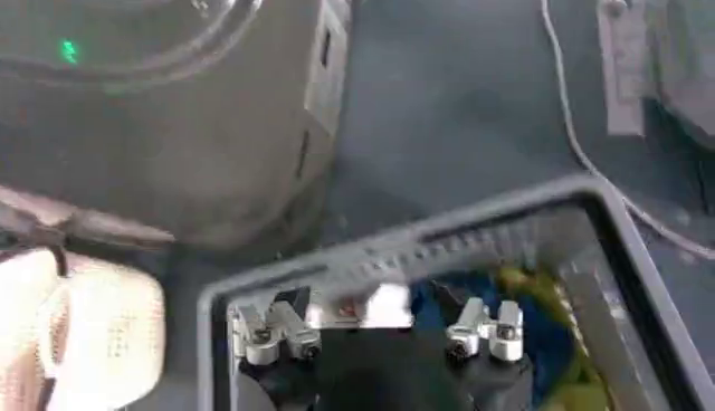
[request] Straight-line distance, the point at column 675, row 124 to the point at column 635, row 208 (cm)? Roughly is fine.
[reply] 10 cm
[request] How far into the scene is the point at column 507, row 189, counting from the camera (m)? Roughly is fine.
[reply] 0.43 m
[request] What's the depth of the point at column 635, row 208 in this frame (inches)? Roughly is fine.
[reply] 15 in
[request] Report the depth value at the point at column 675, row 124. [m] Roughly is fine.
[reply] 0.39 m
